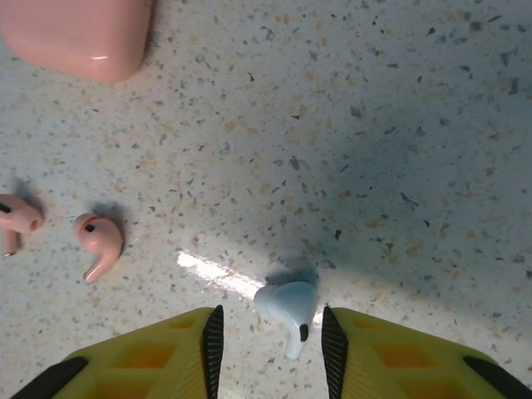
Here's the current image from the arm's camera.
<question>For the pink case near (93, 39), the stationary target, which direction must the white earbud near (288, 303) be moved horizontally in the image? Format: JSON</question>
<answer>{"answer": "left"}</answer>
<question>With the white earbud near (288, 303) as the reference, is the pink case near (93, 39) down or up on screen? Format: JSON</question>
<answer>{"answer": "up"}</answer>
